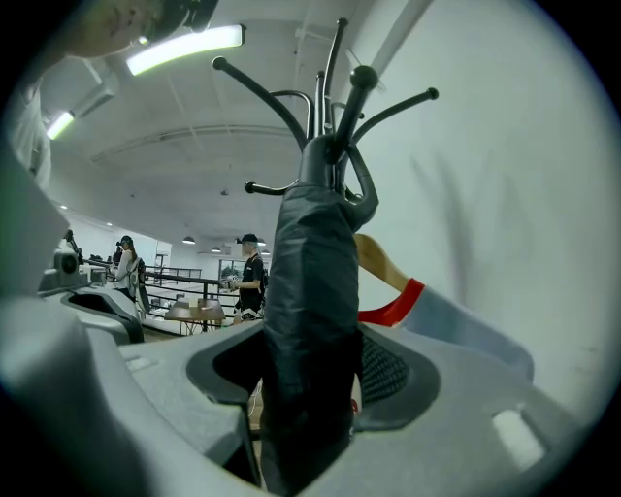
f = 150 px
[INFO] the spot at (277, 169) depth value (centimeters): 330
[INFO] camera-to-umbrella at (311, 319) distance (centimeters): 8
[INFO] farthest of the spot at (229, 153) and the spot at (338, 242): spot at (229, 153)
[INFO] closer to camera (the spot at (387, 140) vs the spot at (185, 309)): spot at (387, 140)
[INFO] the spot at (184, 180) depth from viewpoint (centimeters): 302
